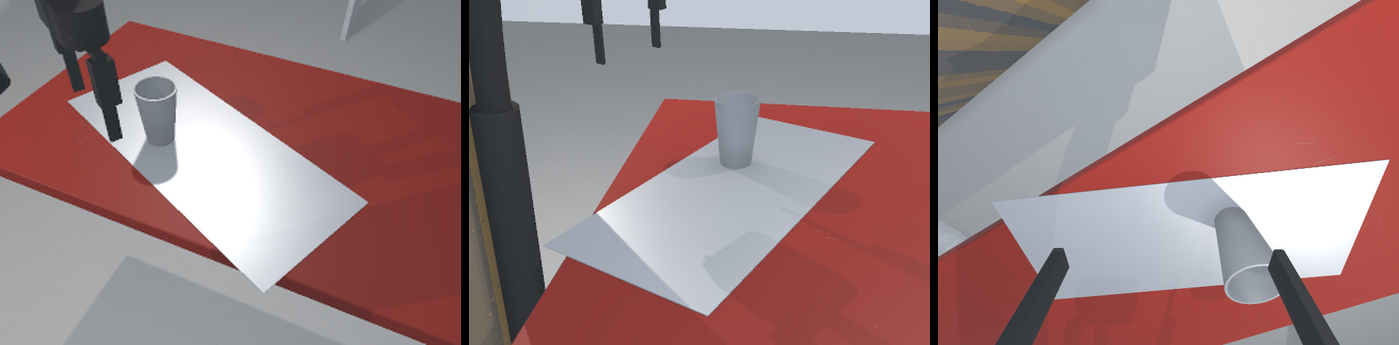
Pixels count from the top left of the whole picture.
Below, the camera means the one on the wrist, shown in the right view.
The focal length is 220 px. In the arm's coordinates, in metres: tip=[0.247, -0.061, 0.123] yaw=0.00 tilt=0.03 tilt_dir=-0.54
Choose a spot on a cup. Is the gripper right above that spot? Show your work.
Cup: pixel (1243, 255)
Spot straight below the gripper: (1165, 140)
Offset right in the picture ≈ 0.081 m
Offset up in the picture ≈ -0.094 m
Picture right, in the arm's axes = (cos(yaw), sin(yaw)) = (cos(0.00), sin(0.00)) = (1.000, 0.000)
Picture up, in the arm's axes = (-sin(yaw), cos(yaw)) = (0.000, 1.000)
Move = offset right × picture right + offset up × picture up = 0.081 × (1.000, 0.000) + (-0.094) × (0.000, 1.000) = (0.081, -0.094) m
Goal = tip + move = (0.247, -0.061) + (0.081, -0.094) = (0.328, -0.155) m
Distance to move = √(0.081² + (-0.094)²) = 0.124 m
Lined up (within 0.02 m)? 0.124 ≥ 0.02, so no
